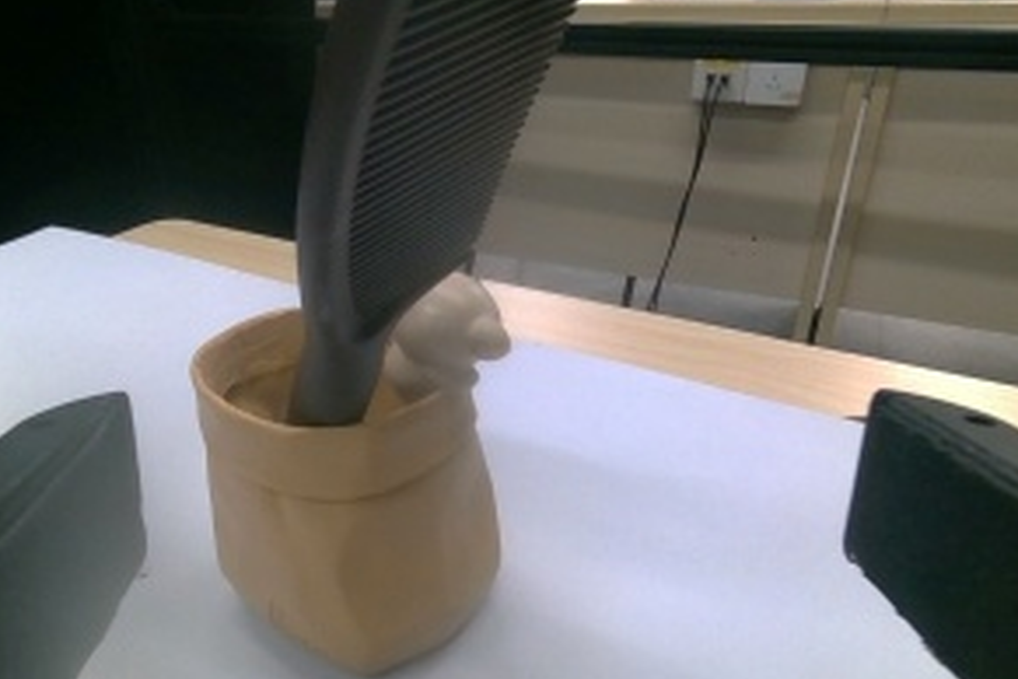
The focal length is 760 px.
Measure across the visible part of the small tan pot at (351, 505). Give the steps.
Physical span ≈ 7.4 cm
Edge pixels: (215, 508), (485, 470)
Span in the image = √((485 - 215)² + (508 - 470)²) = 273 px
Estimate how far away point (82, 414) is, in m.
0.08
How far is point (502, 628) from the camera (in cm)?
21.9
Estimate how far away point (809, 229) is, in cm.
128.2
